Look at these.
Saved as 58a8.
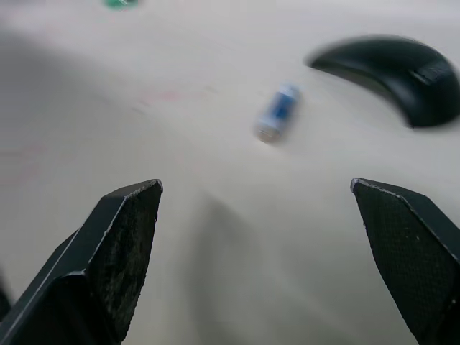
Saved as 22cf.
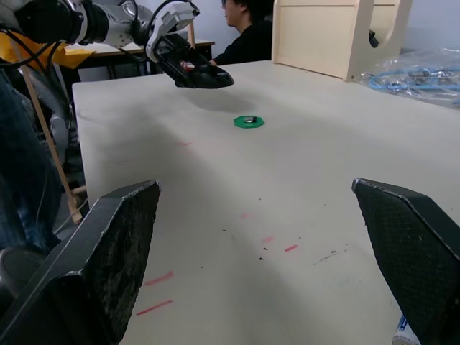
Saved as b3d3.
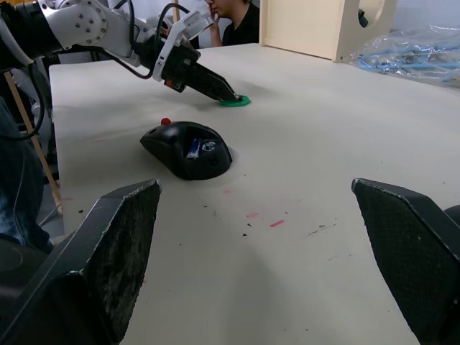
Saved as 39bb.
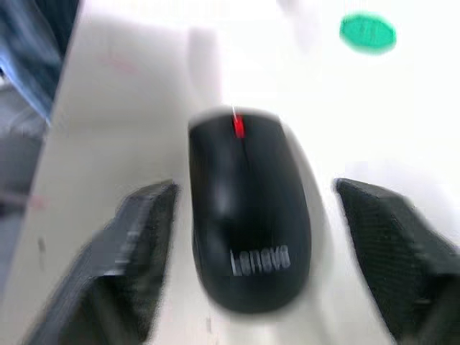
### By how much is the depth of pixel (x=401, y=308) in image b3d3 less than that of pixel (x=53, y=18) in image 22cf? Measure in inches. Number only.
11.1

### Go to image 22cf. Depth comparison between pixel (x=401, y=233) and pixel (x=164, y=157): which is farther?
pixel (x=164, y=157)

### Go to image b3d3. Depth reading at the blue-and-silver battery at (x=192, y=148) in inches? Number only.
10.3

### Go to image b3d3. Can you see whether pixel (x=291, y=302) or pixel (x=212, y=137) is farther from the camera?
pixel (x=212, y=137)

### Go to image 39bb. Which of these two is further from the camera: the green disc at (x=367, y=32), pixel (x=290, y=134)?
green disc at (x=367, y=32)

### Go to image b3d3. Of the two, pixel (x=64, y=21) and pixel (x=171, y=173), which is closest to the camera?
pixel (x=171, y=173)

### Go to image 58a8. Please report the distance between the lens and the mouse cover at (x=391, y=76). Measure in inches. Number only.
7.3

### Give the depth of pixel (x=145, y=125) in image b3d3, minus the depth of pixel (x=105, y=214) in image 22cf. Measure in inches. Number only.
11.6

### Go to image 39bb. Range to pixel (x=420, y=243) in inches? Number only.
2.5

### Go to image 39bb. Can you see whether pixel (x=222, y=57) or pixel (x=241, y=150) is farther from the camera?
pixel (x=222, y=57)

